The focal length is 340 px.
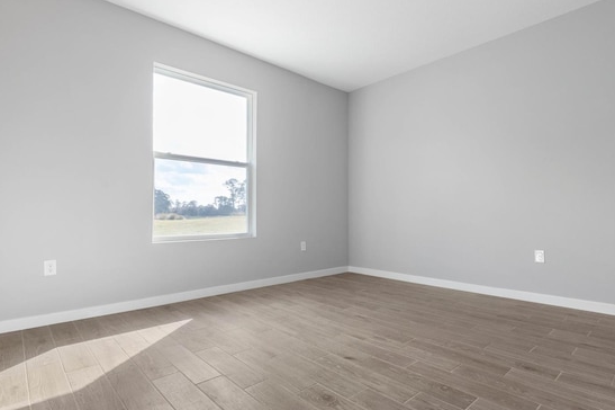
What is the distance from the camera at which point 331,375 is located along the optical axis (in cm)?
170

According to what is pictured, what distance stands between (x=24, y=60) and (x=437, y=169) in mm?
3922

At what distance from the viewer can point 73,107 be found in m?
2.68

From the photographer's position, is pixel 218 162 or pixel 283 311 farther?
pixel 218 162

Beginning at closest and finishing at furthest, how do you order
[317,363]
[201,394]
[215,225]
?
[201,394] → [317,363] → [215,225]

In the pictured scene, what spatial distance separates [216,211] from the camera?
361 centimetres

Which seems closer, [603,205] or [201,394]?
[201,394]

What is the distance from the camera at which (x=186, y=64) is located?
132 inches

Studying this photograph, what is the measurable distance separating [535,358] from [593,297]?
150cm

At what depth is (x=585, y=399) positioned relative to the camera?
146 centimetres

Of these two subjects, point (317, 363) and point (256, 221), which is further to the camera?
point (256, 221)

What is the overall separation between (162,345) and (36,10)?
2.58m

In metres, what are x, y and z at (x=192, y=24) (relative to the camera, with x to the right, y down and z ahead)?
(-1.06, -1.67, 3.23)

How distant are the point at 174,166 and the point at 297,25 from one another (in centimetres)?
176

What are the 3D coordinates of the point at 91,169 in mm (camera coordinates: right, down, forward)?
(-1735, -281, 2756)

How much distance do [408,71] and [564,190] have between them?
2231mm

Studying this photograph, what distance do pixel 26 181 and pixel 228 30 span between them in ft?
7.06

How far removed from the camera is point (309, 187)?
447 cm

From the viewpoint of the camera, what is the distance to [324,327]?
97.7 inches

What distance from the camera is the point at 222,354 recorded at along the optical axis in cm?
198

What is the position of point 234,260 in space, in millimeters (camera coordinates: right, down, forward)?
(-789, 605, 3665)

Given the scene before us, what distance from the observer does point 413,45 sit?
3.66 metres

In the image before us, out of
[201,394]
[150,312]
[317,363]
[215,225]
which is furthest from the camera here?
[215,225]
